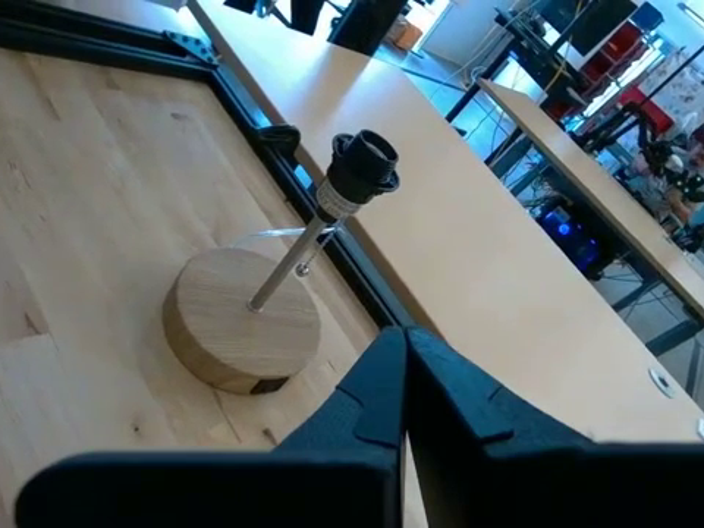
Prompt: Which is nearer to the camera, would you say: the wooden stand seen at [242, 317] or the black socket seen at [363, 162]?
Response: black socket

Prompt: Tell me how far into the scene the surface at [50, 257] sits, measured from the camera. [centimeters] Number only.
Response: 38.2

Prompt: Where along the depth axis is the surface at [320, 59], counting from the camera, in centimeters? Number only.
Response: 110.5

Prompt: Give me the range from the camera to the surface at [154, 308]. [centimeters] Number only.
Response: 40.7

